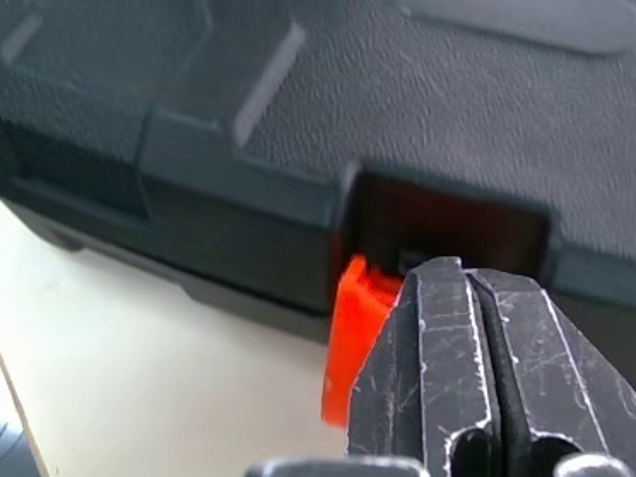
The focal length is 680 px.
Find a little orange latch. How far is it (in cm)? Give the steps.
Position in the image: (366, 294)
Edges: (322, 407), (375, 270)
Size in the image = √((375 - 322)² + (407 - 270)²) = 147 px
Real size ≈ 2.9 cm
Depth = focal length · real size / size in the image = 680 · 2.9 / 147 = 13.4 cm
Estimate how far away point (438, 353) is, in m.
0.07
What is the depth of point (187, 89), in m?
0.14
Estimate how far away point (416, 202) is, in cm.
12.9
